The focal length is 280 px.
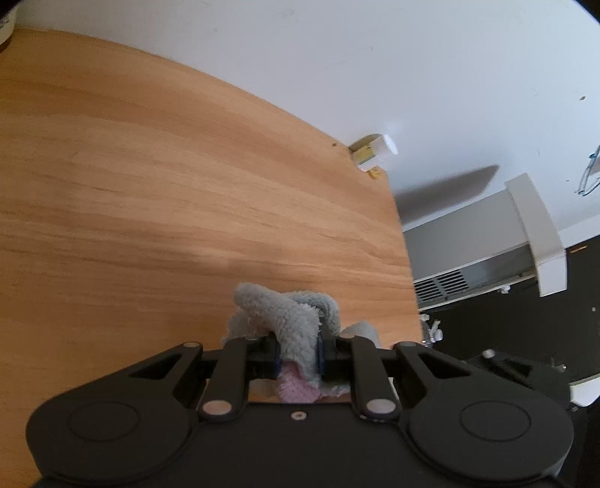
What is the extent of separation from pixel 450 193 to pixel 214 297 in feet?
2.090

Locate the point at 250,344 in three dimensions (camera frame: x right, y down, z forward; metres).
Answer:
(-0.018, 0.032, 0.096)

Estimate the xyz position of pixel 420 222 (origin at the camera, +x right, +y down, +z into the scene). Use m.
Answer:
(0.343, -0.101, 0.759)

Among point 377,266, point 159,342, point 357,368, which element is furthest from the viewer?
point 377,266

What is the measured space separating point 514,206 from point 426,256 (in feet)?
0.732

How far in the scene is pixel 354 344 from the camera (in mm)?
95

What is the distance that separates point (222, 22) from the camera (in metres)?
0.206

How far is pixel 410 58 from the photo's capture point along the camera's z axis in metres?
0.267

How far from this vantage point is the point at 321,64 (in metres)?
0.280

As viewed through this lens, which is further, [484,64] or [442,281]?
[442,281]

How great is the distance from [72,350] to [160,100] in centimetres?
22.8

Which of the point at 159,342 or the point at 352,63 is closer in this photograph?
the point at 159,342

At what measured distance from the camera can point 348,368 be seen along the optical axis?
9.2 cm

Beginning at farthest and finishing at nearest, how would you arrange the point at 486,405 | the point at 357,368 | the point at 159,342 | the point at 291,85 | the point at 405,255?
1. the point at 405,255
2. the point at 291,85
3. the point at 159,342
4. the point at 357,368
5. the point at 486,405

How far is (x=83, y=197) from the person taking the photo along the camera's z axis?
0.494 ft

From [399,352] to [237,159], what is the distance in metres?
0.239

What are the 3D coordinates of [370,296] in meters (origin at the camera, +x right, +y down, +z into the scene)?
(0.088, 0.051, 0.353)

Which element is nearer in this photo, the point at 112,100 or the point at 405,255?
the point at 112,100

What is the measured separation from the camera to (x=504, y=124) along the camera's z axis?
37.2 cm

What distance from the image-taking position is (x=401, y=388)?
0.263 feet

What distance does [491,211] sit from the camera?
47.4 centimetres

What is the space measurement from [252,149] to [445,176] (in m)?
0.459

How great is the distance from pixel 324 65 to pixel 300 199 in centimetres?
17.1
